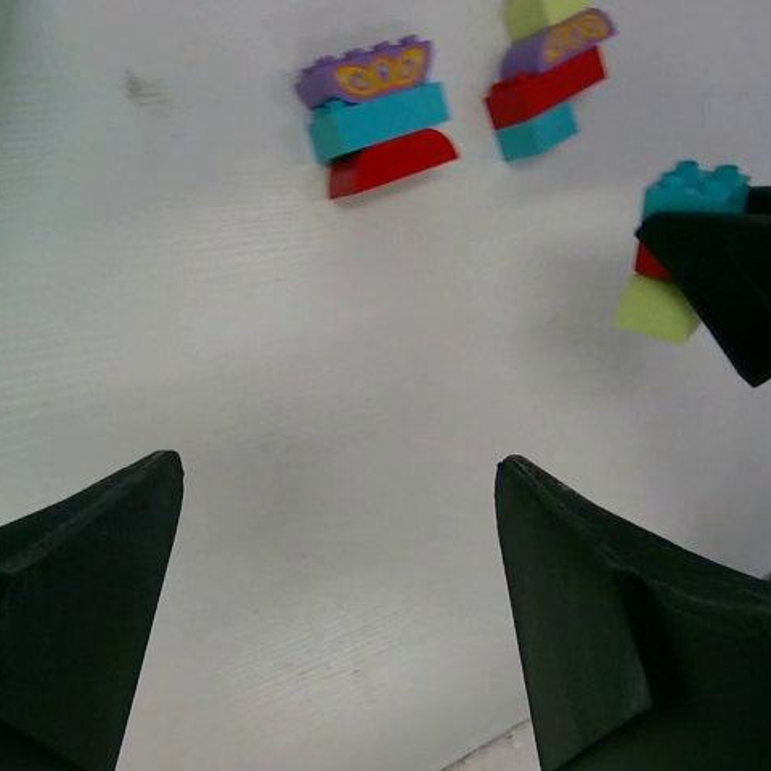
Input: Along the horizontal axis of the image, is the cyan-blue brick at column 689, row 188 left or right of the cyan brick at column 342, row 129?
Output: Right.
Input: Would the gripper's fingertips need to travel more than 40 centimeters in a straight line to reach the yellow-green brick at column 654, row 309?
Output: No.
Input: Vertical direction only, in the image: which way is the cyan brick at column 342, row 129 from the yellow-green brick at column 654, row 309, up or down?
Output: Up.
